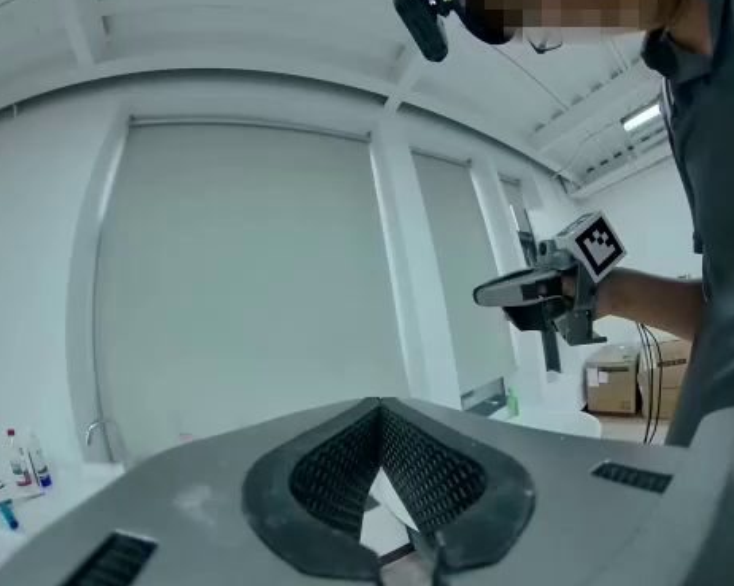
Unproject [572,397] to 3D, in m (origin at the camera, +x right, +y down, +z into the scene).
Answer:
(1.904, 1.001, 1.722)

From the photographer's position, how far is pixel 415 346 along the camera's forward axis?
1237 millimetres

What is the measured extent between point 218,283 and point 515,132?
278.8 cm

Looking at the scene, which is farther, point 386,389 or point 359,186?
point 359,186

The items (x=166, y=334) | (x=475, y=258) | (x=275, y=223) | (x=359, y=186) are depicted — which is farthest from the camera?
(x=475, y=258)

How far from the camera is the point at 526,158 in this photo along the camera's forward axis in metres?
2.186

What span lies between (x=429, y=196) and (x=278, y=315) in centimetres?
133.7

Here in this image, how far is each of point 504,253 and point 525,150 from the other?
1281 mm

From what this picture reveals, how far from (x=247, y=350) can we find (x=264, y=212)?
700 mm

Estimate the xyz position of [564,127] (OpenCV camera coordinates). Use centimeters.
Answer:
(194.5, -161.1, 163.5)

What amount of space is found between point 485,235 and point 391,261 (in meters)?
1.010

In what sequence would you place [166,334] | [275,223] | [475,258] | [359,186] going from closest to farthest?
[166,334] < [275,223] < [359,186] < [475,258]

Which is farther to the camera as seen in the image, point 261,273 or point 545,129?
point 545,129

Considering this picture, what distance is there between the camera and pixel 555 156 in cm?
214.6

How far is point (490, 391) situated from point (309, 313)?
1558 mm

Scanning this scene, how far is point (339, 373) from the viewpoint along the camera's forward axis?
1159 mm

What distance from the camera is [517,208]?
224.5 cm

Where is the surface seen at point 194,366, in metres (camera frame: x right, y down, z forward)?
(-0.758, 0.328, 0.910)

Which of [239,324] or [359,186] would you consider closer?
[239,324]

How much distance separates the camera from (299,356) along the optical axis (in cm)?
110.1

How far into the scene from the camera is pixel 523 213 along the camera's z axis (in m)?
2.285

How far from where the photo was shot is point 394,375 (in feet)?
4.180

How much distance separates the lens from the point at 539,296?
0.259 meters
